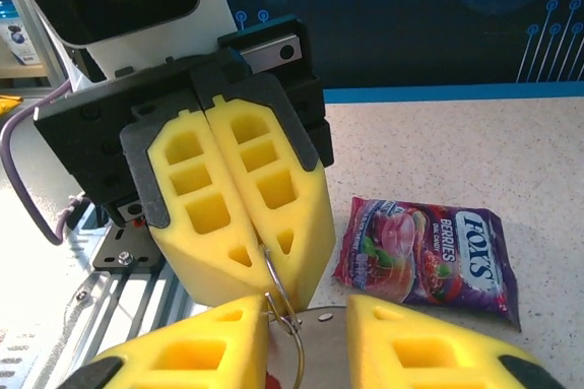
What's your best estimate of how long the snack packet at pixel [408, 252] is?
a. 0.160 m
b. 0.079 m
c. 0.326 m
a.
